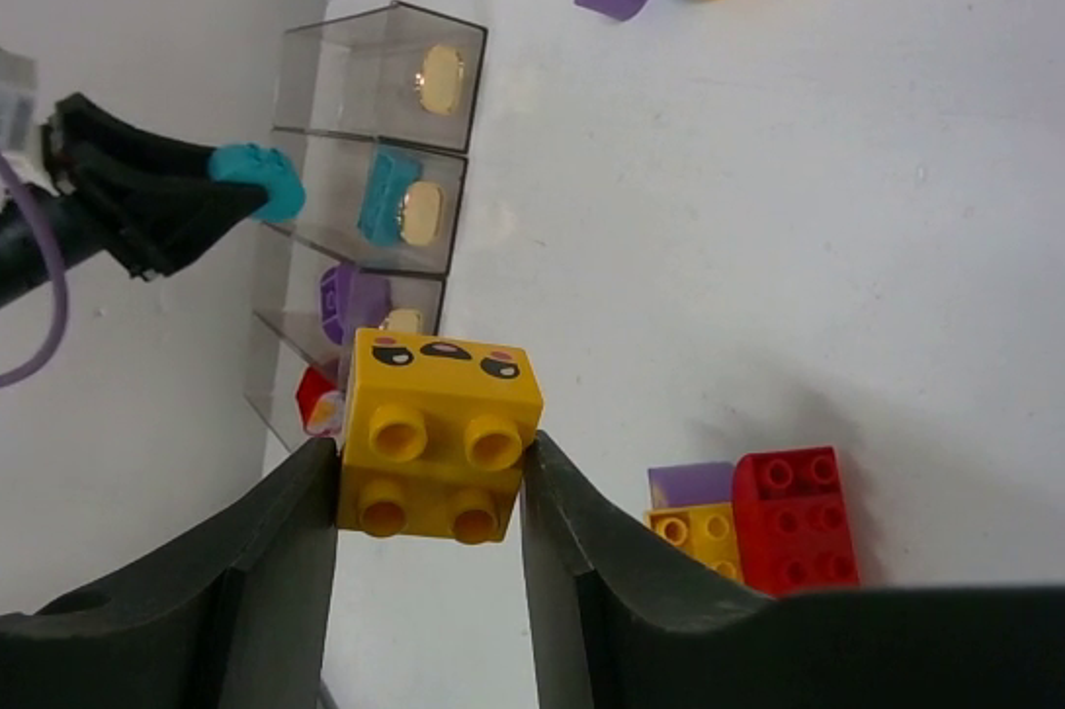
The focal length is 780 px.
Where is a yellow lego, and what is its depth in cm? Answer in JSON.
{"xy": [444, 411], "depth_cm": 12.8}
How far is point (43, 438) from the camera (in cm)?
78.3
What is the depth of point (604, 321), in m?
0.379
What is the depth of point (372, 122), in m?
0.615
